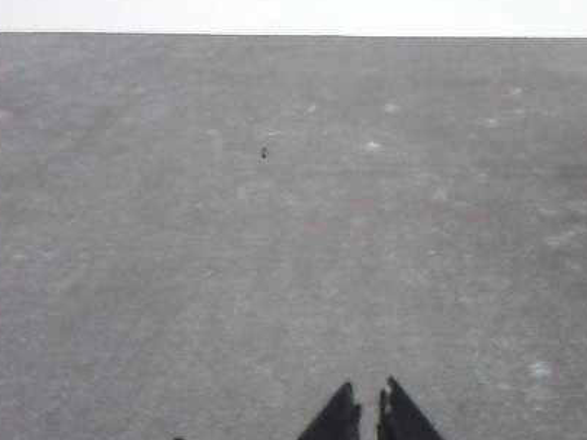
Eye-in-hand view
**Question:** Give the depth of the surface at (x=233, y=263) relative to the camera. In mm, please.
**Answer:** Depth: 352 mm.

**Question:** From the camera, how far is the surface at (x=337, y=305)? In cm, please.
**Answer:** I'd say 31.9 cm.

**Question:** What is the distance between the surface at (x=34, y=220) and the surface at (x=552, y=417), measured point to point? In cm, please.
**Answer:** Estimated: 30.1 cm.

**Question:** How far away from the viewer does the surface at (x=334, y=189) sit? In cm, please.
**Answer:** It's roughly 41.7 cm from the lens.

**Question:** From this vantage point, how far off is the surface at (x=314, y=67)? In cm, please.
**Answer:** The depth is 61.6 cm.

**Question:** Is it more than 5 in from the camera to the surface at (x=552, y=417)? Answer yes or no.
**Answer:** yes

